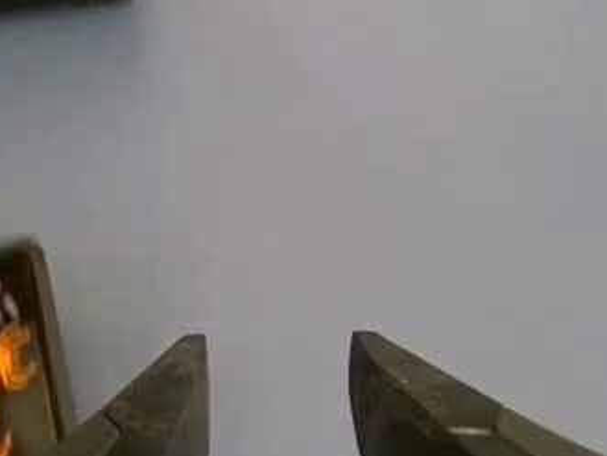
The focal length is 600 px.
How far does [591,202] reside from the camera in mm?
320

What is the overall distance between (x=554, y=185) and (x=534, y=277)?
5.4 cm

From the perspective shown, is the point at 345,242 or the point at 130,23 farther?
the point at 130,23

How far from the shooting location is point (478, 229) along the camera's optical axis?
302 mm

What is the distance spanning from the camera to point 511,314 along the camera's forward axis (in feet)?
0.937

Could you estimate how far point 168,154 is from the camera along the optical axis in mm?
291

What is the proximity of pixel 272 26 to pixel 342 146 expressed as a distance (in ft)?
0.270

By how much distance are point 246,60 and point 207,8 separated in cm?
4.1

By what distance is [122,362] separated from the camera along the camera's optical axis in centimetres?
24.4

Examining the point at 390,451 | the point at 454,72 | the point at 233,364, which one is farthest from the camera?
the point at 454,72

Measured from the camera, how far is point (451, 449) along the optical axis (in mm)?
70

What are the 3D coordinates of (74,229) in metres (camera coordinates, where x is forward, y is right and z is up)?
(0.265, -0.106, -0.001)

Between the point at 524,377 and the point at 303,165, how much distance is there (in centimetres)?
13.9

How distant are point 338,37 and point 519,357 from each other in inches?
7.43

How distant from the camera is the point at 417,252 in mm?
291

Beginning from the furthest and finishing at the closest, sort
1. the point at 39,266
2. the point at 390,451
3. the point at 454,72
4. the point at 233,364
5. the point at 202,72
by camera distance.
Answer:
1. the point at 454,72
2. the point at 202,72
3. the point at 233,364
4. the point at 39,266
5. the point at 390,451

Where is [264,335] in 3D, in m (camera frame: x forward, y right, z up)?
(0.261, -0.018, -0.047)

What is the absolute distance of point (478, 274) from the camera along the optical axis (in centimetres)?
29.2

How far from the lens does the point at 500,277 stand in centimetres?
29.3

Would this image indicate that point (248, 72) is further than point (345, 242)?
Yes

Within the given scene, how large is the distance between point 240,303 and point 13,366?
0.100 metres

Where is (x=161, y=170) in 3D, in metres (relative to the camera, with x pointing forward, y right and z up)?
(0.286, -0.069, 0.028)

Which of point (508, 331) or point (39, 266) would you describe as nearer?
point (39, 266)
